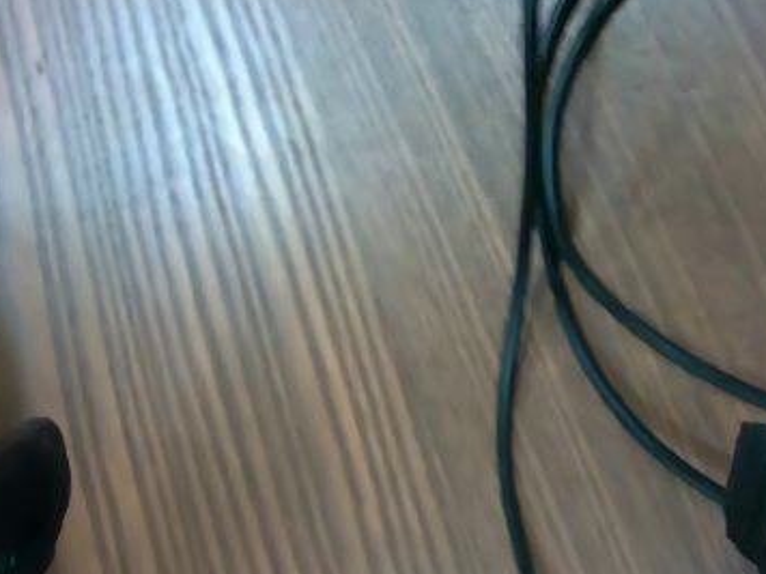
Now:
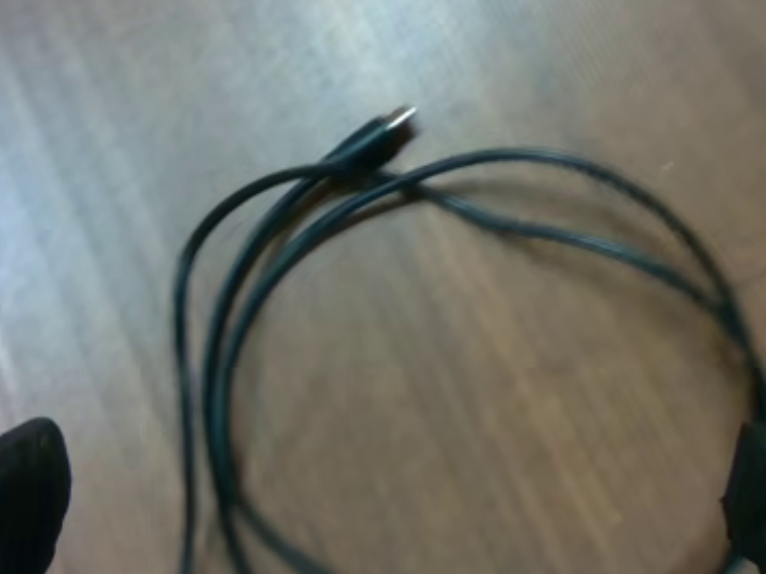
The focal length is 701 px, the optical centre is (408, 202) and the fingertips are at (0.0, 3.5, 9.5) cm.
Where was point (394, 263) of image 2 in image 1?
out of view
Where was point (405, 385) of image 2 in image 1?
out of view
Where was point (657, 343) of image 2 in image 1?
out of view
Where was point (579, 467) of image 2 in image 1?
out of view
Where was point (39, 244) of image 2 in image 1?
out of view
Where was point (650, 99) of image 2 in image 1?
out of view
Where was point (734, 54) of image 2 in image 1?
out of view
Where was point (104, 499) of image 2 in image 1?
[418, 249]
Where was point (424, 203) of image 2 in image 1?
out of view
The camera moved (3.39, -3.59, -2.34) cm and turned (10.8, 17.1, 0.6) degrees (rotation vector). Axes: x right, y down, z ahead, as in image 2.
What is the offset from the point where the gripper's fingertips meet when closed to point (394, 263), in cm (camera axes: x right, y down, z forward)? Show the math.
Same point in image 1: out of view, so can't triangulate
Depth by eye ≈ 19.3 cm
Right of the camera = (x - centre x) × depth / focal length = (394 - 408) × 19.3 / 701 = -0.4 cm
Down from the camera = (y - centre y) × depth / focal length = (263 - 202) × 19.3 / 701 = 1.7 cm
Offset = (right, down, depth) - fingertips = (-0.4, 1.7, 19.3) - (0.0, 3.5, 9.5) = (-0.4, -1.8, 9.8) cm
Between the fingers? no
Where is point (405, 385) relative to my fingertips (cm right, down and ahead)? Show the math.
Same point in image 1: out of view, so can't triangulate
Depth by eye ≈ 18.6 cm
Right of the camera = (x - centre x) × depth / focal length = (405 - 408) × 18.6 / 701 = -0.1 cm
Down from the camera = (y - centre y) × depth / focal length = (385 - 202) × 18.6 / 701 = 4.9 cm
Offset = (right, down, depth) - fingertips = (-0.1, 4.9, 18.6) - (0.0, 3.5, 9.5) = (-0.1, 1.4, 9.1) cm
Between the fingers? no
